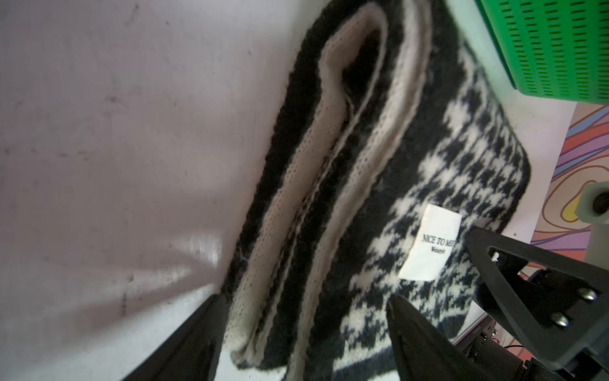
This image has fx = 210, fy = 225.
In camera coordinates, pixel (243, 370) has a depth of 13 cm.
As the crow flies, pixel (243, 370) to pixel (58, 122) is 14 cm.
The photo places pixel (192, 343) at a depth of 7 cm.
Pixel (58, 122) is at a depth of 7 cm.
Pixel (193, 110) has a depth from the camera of 8 cm.
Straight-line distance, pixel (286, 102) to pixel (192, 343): 10 cm.
